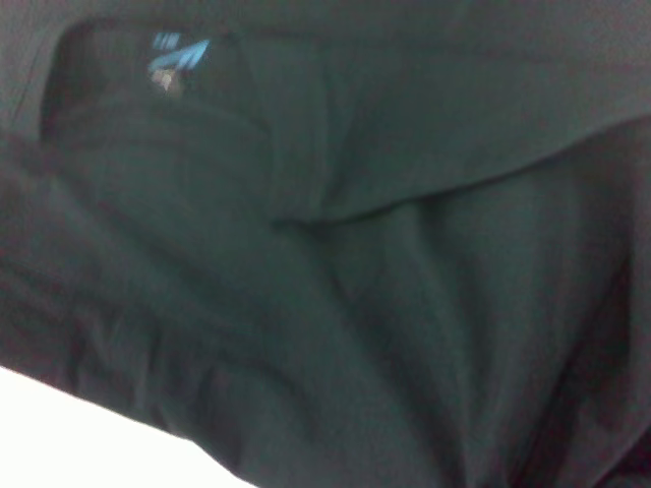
1. What's the distance from my viewpoint to the spot at pixel [2, 413]? Tell me briefly.
Approximately 34 cm.
2. Work out how far the spot at pixel [292, 18] is from the camera's viewpoint. Tell me briefly.
Close to 29 cm.
3. Checking: how far is the spot at pixel [497, 23] from my camera right now? Tell me briefly.
Close to 25 cm.
4. How much is the distance from the spot at pixel [2, 413] to the spot at pixel [497, 23]? Tell me briefly.
About 32 cm.
